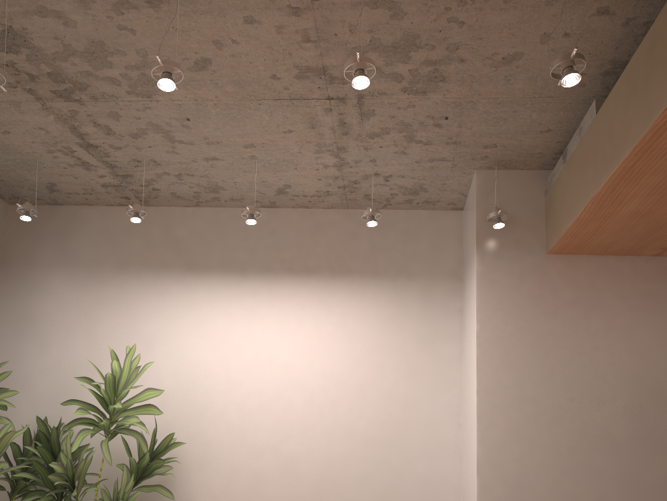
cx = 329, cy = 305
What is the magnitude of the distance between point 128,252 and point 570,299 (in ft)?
11.5

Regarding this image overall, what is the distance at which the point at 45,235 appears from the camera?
5.02 m

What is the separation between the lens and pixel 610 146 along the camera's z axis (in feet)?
8.90

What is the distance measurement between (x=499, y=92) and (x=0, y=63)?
2715mm

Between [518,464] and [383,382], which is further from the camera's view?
[383,382]

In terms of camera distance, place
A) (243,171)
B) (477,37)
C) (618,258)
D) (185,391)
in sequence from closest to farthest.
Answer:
(477,37), (618,258), (243,171), (185,391)

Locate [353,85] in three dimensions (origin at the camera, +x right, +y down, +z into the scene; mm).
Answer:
(99, -902, 2347)

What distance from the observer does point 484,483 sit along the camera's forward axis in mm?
3505

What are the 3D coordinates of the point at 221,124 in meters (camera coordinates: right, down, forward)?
(-0.68, -1.14, 3.61)

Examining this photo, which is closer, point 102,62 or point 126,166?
point 102,62

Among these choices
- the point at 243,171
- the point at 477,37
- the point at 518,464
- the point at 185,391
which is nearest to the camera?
the point at 477,37

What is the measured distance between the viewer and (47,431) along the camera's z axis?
408 centimetres

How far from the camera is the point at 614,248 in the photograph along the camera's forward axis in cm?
362

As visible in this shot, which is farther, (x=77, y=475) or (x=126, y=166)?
(x=126, y=166)

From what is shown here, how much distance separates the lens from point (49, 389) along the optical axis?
15.4 ft

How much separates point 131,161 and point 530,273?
2.91m

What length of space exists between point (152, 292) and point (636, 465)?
3731mm

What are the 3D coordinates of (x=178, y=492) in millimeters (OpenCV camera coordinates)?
(-1153, 1418, 4380)

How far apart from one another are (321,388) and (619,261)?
2.27 m

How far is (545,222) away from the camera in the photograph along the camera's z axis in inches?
151

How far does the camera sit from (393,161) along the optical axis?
394cm

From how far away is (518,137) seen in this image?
3549 millimetres

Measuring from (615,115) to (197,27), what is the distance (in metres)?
2.01
